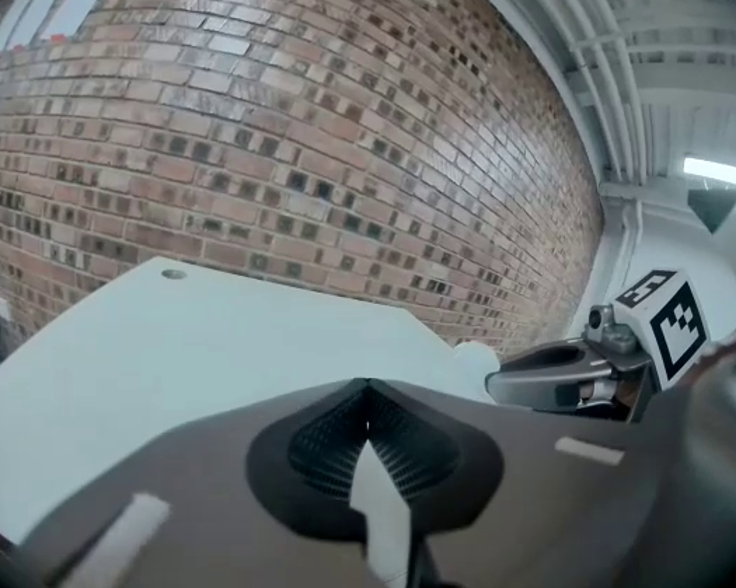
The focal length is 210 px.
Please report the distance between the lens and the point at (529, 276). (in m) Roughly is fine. 1.15 metres
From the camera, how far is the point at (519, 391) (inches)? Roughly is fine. 6 inches
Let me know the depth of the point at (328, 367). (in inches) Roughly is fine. 13 inches
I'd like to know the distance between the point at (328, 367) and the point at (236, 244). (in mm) 403 millimetres
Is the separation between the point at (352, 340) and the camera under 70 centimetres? yes
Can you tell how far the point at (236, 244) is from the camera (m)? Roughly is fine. 0.48 metres
